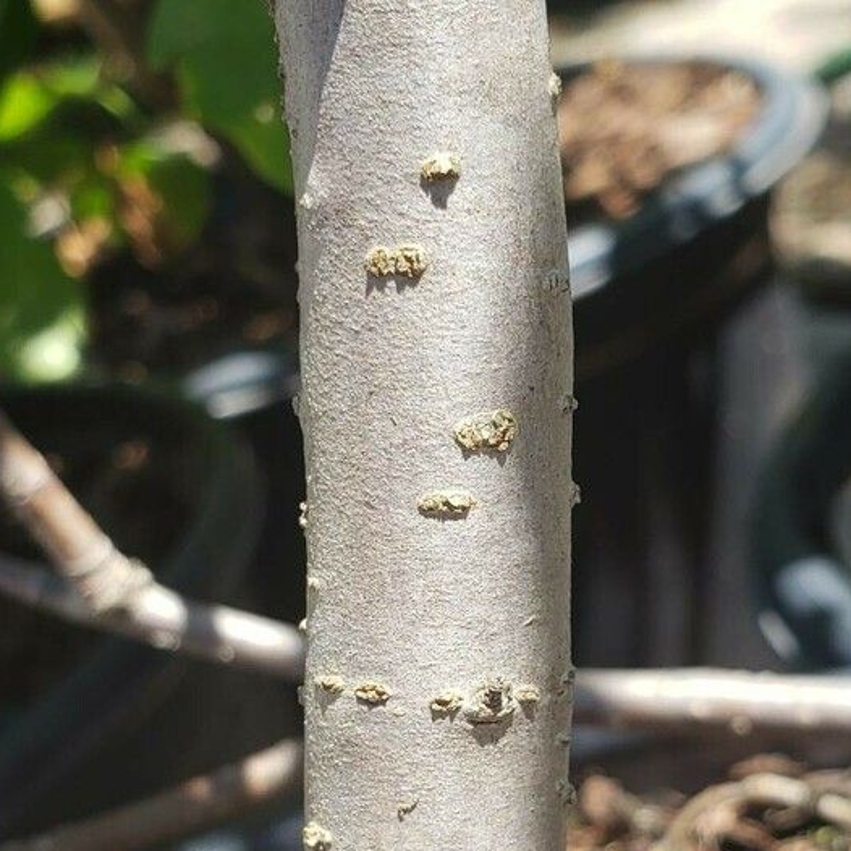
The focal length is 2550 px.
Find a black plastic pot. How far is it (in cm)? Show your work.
Location: (667, 377)
Edges: (599, 664), (740, 62)
Size in pixels = √((740 − 599)² + (664 − 62)²) = 618 px
True size ≈ 26.0 cm
Distance = focal length × true size ÷ size in pixels = 2550 × 26.0 ÷ 618 = 107.3 cm
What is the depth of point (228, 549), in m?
0.886
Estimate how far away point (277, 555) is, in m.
1.018
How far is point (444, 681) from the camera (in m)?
0.602
